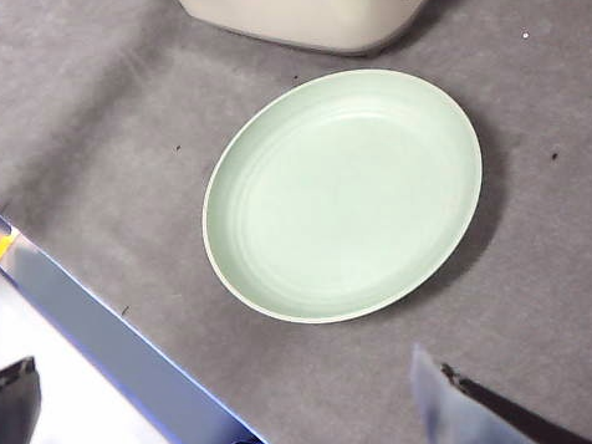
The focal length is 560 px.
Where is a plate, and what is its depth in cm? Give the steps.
Position in the image: (341, 195)
Edges: (240, 297), (445, 92)
Apparent size = sqrt((445 - 240)**2 + (297 - 92)**2) = 290 px
True size ~ 19.5 cm
Depth = focal length * true size / apparent size = 560 * 19.5 / 290 = 37.7 cm
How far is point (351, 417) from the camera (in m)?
0.35
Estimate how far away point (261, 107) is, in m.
0.48
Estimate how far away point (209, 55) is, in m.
0.54
